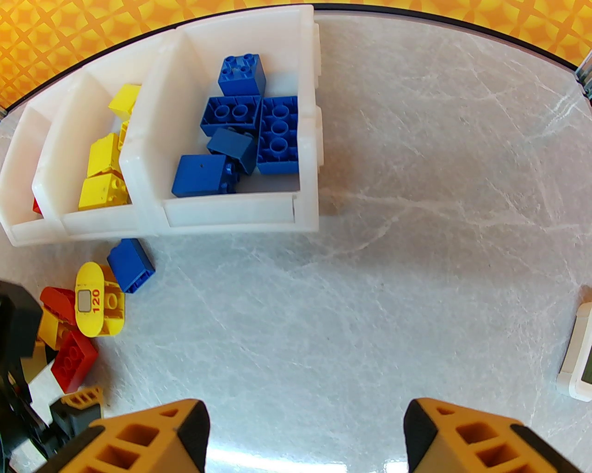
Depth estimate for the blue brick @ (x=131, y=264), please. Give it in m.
0.228 m

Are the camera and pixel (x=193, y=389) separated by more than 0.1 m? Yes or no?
Yes

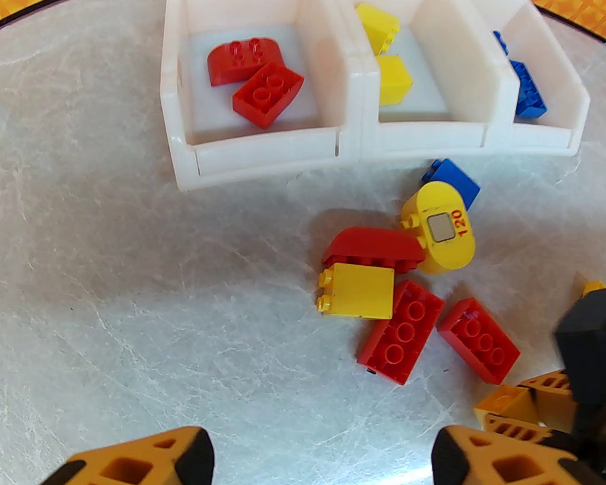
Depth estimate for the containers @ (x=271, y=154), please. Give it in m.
0.230 m

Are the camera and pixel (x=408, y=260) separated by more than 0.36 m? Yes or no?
No

